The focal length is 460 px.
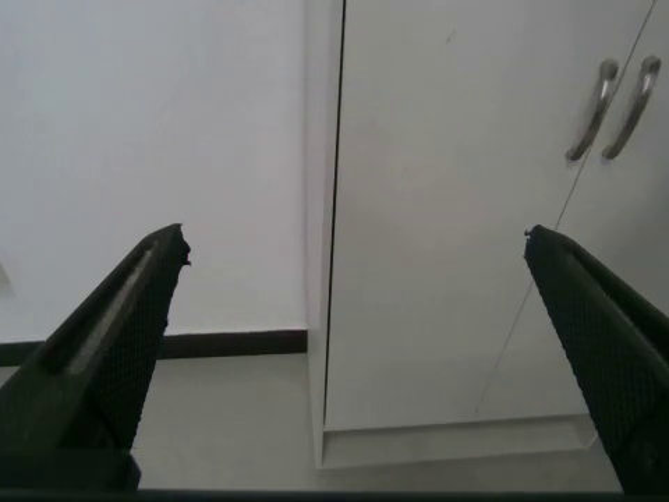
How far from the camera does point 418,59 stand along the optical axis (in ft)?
1.132

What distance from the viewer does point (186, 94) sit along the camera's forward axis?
23.72 inches

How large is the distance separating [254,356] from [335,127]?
2.120 ft

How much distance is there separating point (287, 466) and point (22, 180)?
2.014ft

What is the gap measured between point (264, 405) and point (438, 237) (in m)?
0.537

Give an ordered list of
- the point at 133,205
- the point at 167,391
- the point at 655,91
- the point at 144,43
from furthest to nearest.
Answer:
1. the point at 167,391
2. the point at 133,205
3. the point at 144,43
4. the point at 655,91

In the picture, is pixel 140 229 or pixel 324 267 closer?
pixel 324 267

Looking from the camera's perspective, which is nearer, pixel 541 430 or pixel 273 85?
pixel 273 85

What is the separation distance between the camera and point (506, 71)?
364 millimetres

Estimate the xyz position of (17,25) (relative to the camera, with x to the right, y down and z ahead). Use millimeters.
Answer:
(-379, -269, 528)

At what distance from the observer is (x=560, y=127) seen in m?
0.405

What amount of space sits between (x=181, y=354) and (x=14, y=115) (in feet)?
1.644

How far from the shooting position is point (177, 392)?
0.843 metres

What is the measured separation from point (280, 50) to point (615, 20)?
37.6 centimetres

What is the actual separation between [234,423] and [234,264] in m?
0.292

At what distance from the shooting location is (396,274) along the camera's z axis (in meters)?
0.486

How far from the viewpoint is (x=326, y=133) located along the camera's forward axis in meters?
0.366

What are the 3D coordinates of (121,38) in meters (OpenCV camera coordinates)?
(-0.263, -0.263, 0.552)

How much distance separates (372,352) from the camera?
567mm

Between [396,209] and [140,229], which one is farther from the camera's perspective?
[140,229]

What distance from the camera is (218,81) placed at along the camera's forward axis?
23.56 inches

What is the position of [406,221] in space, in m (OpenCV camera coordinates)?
(0.069, -0.029, 0.442)

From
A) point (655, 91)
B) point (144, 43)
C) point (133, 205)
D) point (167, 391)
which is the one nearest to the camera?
point (655, 91)
